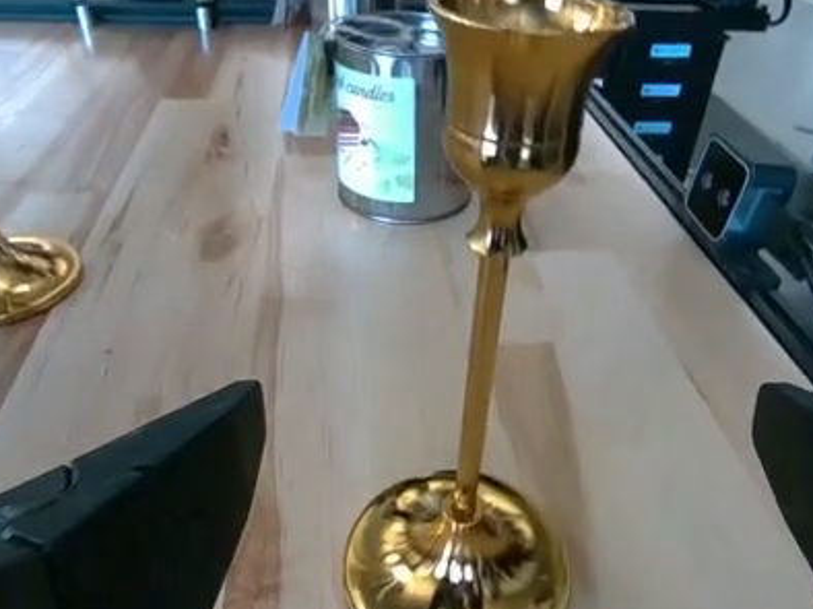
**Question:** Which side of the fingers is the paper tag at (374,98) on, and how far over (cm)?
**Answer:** left 4.8 centimetres

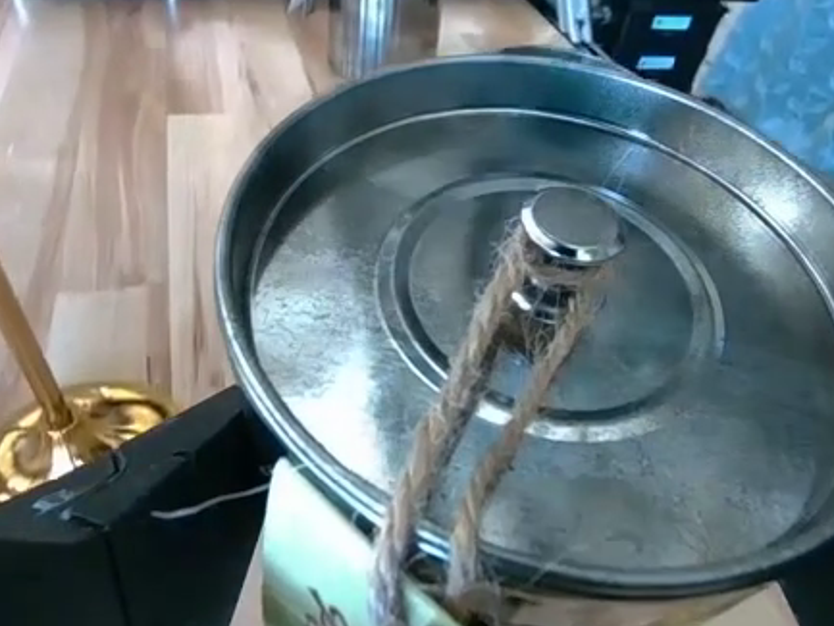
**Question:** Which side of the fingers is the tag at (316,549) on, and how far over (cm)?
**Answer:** left 2.5 centimetres

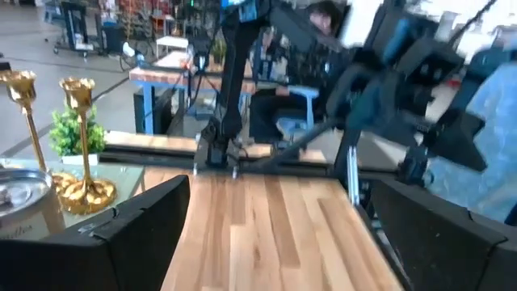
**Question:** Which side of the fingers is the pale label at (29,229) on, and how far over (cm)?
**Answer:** left 20.6 centimetres

